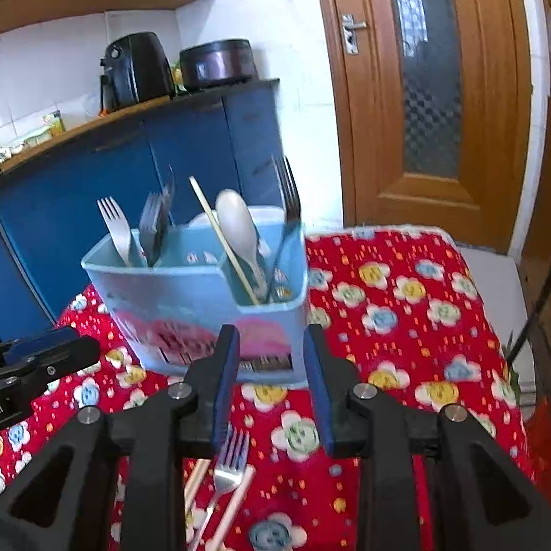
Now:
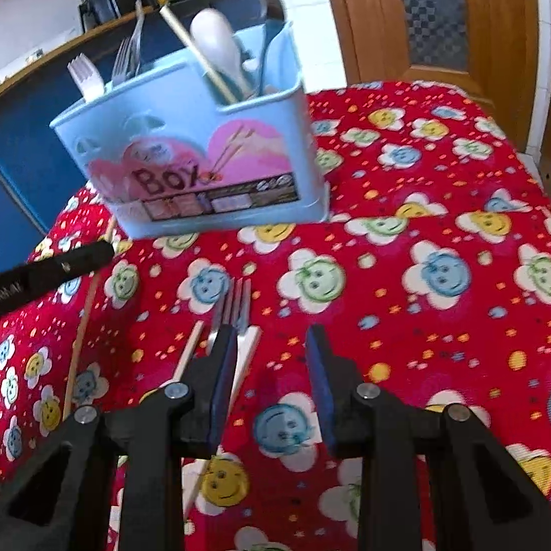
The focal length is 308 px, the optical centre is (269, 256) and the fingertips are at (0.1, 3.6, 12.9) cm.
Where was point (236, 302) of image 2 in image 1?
[238, 446]
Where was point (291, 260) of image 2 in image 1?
[282, 419]
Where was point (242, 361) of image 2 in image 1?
[242, 491]
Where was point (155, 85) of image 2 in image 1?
[188, 280]
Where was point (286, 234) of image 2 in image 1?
[280, 397]
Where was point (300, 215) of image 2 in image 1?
[292, 381]
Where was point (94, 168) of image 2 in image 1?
[121, 314]
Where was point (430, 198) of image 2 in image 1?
[398, 365]
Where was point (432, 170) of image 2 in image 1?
[405, 336]
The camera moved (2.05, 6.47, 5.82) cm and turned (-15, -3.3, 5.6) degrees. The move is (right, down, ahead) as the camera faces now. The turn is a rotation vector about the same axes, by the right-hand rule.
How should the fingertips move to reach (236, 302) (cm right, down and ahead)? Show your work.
In image 1: (238, 446)
Lens distortion: too large to triangulate
Depth by eye ≈ 18.7 cm
Right of the camera = (x − centre x) × depth ÷ focal length = (236 − 269) × 18.7 ÷ 308 = -2.0 cm
Down from the camera = (y − centre y) × depth ÷ focal length = (302 − 256) × 18.7 ÷ 308 = 2.8 cm
From the fingertips = (right, down, depth) − fingertips = (-2.0, 2.8, 18.7) − (0.1, 3.6, 12.9) = (-2.1, -0.8, 5.8) cm
Between the fingers? no
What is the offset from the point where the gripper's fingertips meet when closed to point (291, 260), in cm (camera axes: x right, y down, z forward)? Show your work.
In image 1: (282, 419)
Lens distortion: too large to triangulate
Depth by eye ≈ 18.9 cm
Right of the camera = (x − centre x) × depth ÷ focal length = (291 − 269) × 18.9 ÷ 308 = 1.3 cm
Down from the camera = (y − centre y) × depth ÷ focal length = (260 − 256) × 18.9 ÷ 308 = 0.2 cm
From the fingertips = (right, down, depth) − fingertips = (1.3, 0.2, 18.9) − (0.1, 3.6, 12.9) = (1.2, -3.4, 6.0) cm
Between the fingers? no
